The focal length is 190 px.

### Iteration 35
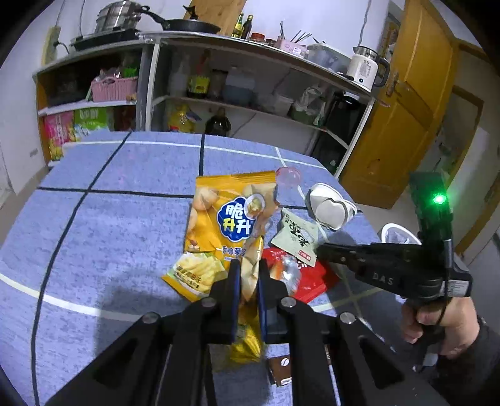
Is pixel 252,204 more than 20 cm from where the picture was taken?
no

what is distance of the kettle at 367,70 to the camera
approx. 56.5 cm

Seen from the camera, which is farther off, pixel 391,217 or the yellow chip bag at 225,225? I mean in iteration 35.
pixel 391,217


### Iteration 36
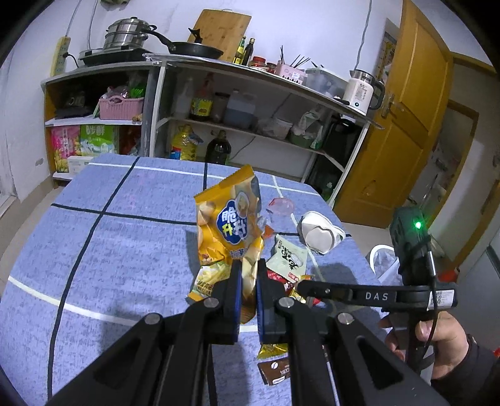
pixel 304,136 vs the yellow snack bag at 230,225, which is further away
pixel 304,136

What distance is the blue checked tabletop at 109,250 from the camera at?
approx. 19.1 cm

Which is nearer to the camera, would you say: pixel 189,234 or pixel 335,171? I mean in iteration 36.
pixel 189,234

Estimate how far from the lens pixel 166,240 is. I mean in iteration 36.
approx. 23.5 cm


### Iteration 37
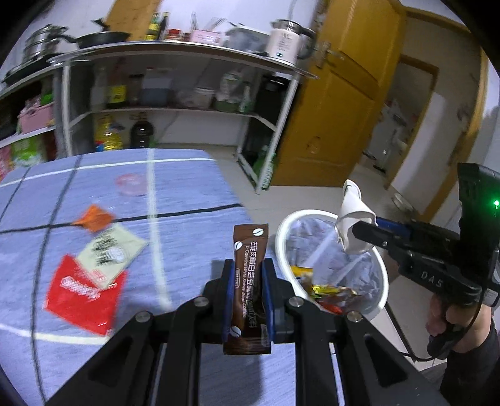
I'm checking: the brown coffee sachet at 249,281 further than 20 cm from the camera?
no

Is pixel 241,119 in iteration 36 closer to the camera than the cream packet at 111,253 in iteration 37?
no


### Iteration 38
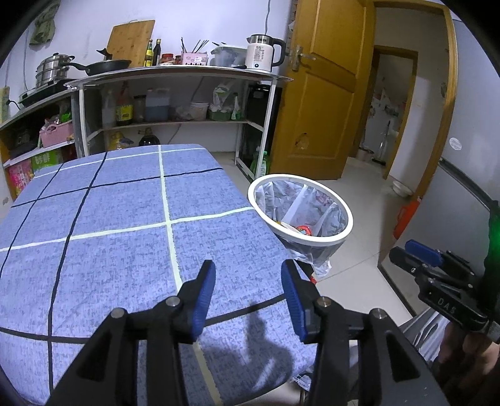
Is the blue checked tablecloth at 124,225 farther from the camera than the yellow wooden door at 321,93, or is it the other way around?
the yellow wooden door

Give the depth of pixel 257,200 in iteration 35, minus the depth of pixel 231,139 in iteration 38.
-129.5 cm

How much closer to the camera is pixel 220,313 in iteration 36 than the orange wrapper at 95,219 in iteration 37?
12.3 cm


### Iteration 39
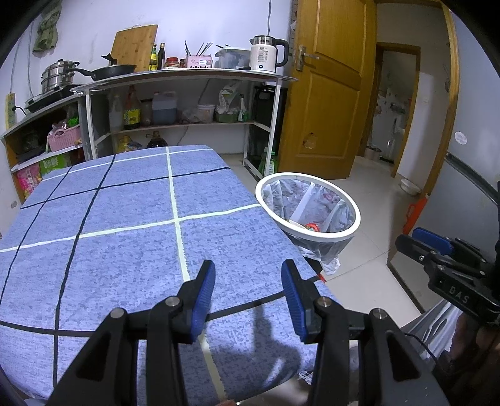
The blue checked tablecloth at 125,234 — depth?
approx. 23.0 cm

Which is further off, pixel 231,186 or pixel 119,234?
pixel 231,186

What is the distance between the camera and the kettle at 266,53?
approx. 72.0 cm

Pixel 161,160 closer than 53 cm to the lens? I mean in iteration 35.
yes

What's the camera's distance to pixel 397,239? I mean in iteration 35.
approx. 39.0 cm

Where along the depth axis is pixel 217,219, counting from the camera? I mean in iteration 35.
approx. 15.0 cm

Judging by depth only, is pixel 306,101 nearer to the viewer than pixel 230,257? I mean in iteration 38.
no

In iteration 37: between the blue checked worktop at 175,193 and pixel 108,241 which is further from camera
the blue checked worktop at 175,193

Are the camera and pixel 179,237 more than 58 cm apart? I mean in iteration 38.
no

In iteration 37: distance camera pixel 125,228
approx. 20.8 cm

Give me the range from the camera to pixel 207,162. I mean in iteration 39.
approx. 45.1 cm

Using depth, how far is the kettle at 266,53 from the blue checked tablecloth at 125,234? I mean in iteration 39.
approx. 101.5 cm

